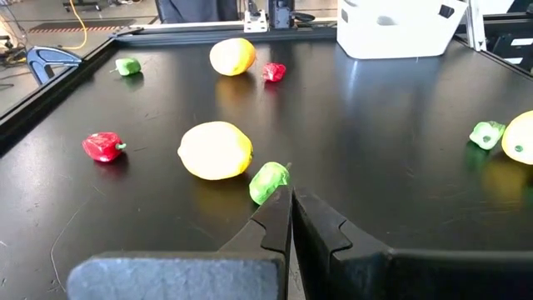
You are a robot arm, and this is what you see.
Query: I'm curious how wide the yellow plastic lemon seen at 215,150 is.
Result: Roughly 6.8 cm.
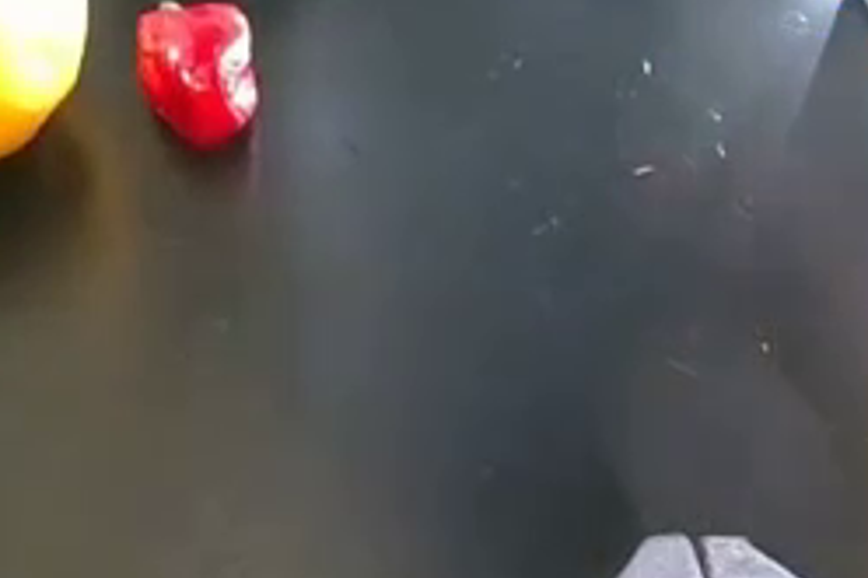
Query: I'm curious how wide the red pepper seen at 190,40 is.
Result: Roughly 2.7 cm.
